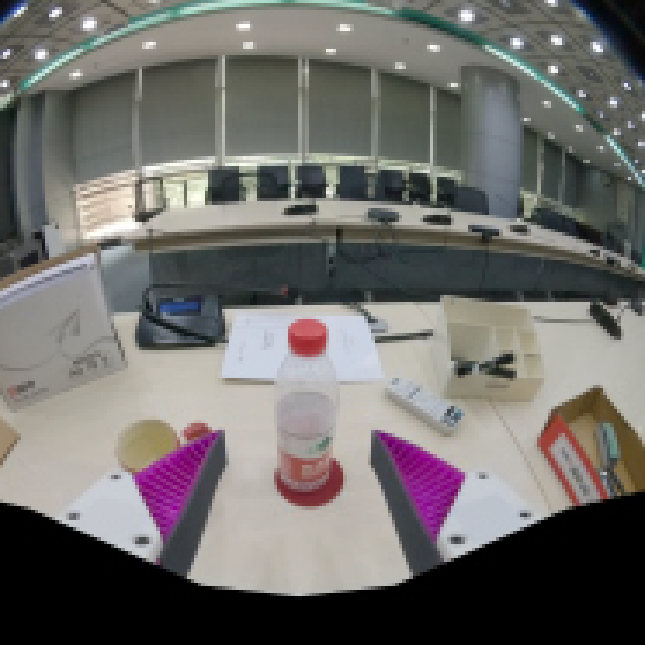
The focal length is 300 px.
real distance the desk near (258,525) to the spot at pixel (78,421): 36.3 cm
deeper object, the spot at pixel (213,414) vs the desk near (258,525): the spot at pixel (213,414)
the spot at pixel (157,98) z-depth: 319.9 cm
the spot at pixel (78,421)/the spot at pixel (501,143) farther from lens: the spot at pixel (501,143)
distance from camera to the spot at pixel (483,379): 46.9 cm
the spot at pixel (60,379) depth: 40.8 cm
